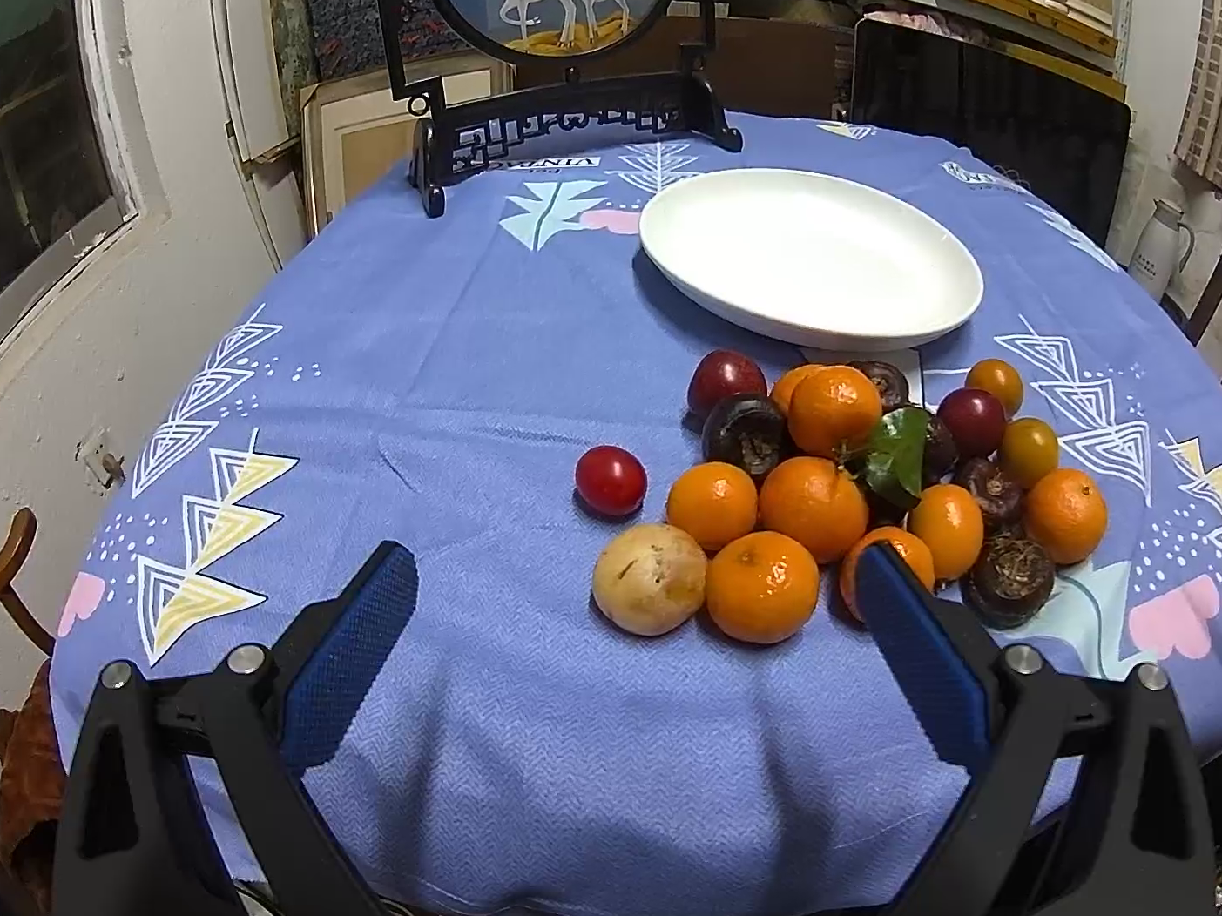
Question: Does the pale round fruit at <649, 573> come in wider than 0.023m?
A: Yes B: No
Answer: A: Yes

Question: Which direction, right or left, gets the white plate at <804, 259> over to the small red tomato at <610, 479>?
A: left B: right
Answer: A: left

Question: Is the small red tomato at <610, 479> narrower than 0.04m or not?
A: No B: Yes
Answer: B: Yes

